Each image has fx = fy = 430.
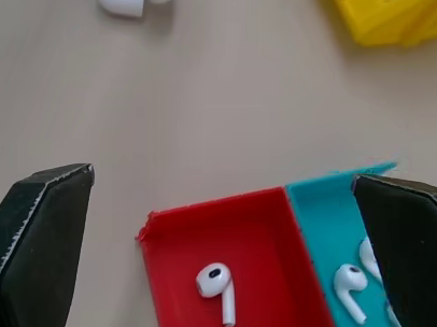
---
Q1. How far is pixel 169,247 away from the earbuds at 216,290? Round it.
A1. 3 cm.

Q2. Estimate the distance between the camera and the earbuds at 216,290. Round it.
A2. 21 cm.

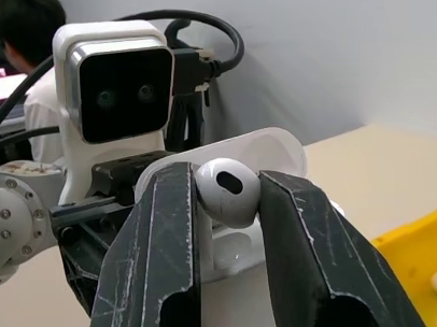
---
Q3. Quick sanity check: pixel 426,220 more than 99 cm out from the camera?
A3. No.

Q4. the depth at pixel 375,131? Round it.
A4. 87 cm.

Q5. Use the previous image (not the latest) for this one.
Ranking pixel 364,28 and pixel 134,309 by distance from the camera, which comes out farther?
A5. Pixel 364,28.

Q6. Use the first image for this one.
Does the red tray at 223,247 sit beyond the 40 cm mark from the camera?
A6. No.

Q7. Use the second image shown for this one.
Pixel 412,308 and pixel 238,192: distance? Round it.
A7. 4 cm.

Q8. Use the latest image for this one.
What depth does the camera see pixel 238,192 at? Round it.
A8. 10 cm.

